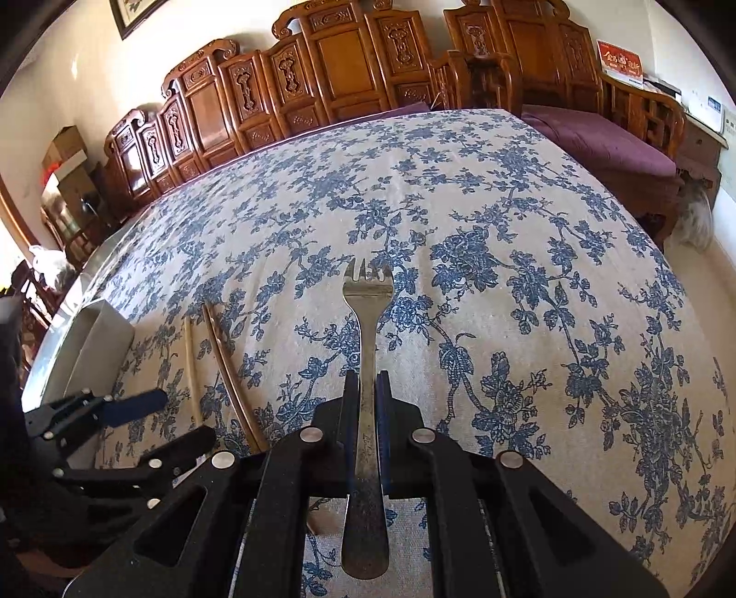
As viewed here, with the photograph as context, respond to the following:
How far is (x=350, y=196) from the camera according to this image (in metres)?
0.28

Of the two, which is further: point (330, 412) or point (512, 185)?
point (512, 185)

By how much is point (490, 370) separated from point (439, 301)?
5.6 centimetres

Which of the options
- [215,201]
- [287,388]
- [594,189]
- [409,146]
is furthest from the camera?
[215,201]

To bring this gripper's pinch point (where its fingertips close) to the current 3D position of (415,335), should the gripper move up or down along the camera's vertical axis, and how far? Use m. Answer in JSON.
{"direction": "up", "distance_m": 0.022}

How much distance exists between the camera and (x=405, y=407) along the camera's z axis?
0.10 metres

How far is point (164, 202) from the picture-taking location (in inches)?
23.41

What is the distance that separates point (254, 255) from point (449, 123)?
15.62 inches

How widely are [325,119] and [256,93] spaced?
36.8 cm

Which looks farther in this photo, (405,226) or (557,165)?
(557,165)

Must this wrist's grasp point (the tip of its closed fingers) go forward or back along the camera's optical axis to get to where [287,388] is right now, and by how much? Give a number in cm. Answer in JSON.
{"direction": "forward", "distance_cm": 3.3}

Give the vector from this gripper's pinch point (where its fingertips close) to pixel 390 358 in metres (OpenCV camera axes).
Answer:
(0.012, -0.009, 0.029)

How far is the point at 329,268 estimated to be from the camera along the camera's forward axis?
22.0cm

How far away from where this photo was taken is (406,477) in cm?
6.8

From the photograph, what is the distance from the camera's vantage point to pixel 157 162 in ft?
3.78

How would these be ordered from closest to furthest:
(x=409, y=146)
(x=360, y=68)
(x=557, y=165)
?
(x=557, y=165) < (x=409, y=146) < (x=360, y=68)

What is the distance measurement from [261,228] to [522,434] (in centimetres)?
30.8

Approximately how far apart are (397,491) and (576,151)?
79.3cm

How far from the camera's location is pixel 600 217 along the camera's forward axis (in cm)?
18.5

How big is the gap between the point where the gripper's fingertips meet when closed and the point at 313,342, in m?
0.06

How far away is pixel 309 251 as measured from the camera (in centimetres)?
24.2

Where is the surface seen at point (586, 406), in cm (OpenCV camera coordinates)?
(11.4, 5.0, 10.8)

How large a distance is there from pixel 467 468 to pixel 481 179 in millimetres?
279

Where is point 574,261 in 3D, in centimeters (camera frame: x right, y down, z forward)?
(15.2, -3.6, 16.4)

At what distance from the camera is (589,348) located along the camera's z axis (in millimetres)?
125

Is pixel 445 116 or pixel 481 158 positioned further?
pixel 445 116

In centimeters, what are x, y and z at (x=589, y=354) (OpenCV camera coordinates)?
(12.8, 2.5, 12.3)
